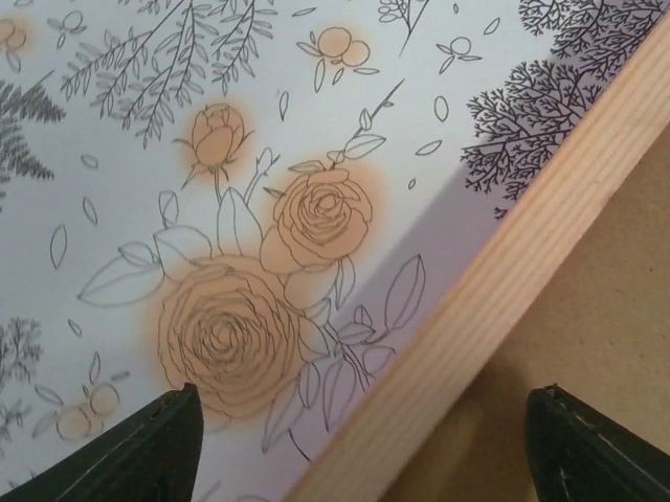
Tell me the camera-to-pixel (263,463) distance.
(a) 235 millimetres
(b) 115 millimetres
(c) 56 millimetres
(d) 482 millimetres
b
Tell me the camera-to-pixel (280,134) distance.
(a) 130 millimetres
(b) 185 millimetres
a
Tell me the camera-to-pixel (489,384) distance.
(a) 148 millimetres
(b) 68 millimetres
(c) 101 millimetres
c
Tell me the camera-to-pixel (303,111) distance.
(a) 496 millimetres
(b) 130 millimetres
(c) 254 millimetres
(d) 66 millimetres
b
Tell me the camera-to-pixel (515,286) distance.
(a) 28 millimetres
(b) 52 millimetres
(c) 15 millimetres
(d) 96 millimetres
d
